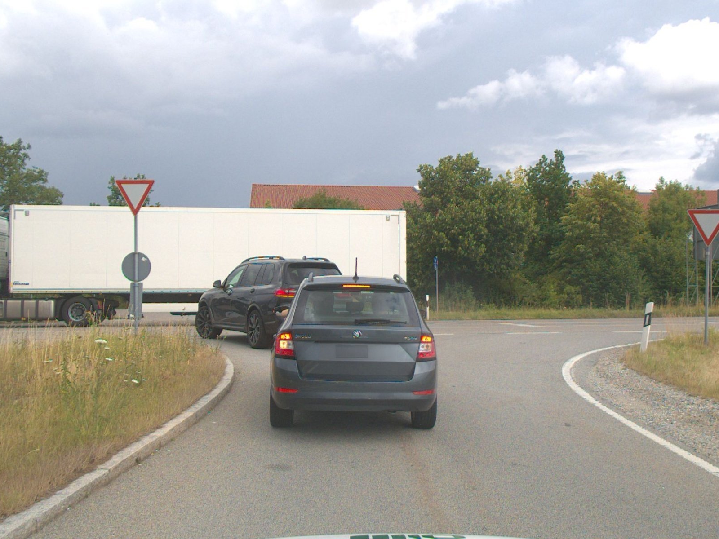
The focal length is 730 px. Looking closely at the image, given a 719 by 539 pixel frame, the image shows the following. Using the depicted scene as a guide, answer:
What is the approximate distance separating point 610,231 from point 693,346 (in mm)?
27794

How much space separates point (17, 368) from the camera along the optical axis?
959 centimetres

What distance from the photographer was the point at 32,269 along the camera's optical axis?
81.2ft

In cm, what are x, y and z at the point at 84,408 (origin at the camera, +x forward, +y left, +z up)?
(676, 254, -123)

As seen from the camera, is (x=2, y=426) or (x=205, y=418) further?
(x=205, y=418)

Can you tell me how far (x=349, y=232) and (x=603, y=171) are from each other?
2231cm

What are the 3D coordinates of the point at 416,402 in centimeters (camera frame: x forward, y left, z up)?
(650, -51, -113)

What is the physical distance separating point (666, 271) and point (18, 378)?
122 ft

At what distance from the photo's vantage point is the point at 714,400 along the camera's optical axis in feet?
29.0

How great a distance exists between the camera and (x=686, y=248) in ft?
133

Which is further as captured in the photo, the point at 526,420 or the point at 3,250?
the point at 3,250

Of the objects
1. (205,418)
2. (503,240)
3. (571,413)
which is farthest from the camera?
(503,240)

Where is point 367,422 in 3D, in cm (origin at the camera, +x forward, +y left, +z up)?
(633, -7, -128)

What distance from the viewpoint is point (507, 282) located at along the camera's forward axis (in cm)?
4297

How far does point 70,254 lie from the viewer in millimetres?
24985

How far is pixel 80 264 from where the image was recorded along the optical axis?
2501 cm

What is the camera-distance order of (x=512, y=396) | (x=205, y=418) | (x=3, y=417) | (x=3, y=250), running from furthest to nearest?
(x=3, y=250) → (x=512, y=396) → (x=205, y=418) → (x=3, y=417)

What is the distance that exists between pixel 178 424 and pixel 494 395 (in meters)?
4.20

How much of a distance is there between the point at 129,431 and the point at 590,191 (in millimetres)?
38889

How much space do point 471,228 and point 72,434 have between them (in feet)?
108

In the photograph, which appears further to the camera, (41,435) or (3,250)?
(3,250)

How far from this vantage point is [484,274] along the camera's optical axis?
43080 mm

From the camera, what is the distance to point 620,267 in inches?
1517
